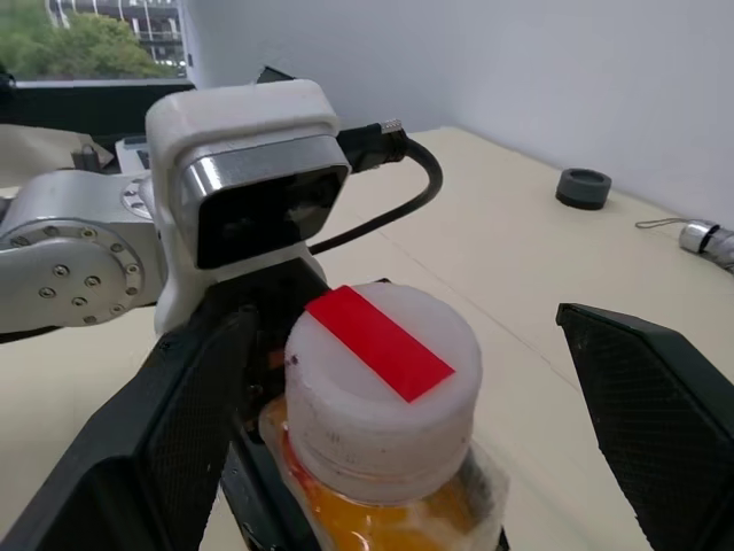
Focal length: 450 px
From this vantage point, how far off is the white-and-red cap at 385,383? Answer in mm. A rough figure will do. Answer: 83 millimeters
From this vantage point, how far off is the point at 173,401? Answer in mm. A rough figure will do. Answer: 65 millimeters
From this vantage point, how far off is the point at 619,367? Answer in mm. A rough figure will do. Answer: 80 millimeters
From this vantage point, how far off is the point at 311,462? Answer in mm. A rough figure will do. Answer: 90 millimeters
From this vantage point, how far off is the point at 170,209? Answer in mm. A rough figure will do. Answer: 116 millimeters
